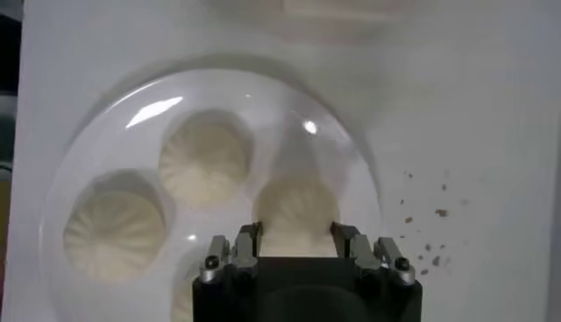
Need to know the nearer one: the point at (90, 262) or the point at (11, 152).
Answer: The point at (90, 262)
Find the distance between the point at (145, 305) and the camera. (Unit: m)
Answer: 0.276 m
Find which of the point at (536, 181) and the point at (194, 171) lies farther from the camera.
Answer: The point at (536, 181)
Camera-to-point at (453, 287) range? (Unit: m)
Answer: 0.332 m
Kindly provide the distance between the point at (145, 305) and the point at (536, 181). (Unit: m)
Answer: 0.458 m
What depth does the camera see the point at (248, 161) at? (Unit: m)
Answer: 0.291 m
